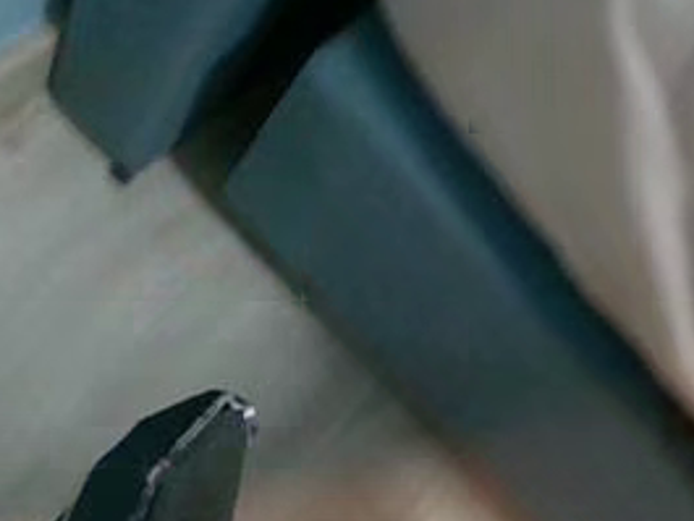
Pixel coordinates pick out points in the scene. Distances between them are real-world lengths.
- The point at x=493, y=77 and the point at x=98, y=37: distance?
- I get 26.6 cm.
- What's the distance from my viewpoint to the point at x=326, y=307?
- Its depth is about 70.4 cm.
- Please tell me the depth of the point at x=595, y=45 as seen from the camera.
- It's 38.2 cm away.
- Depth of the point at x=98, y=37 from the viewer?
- Somewhere near 60.8 cm.
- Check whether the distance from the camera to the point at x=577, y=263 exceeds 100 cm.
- No.
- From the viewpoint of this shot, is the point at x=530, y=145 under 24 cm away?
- No.
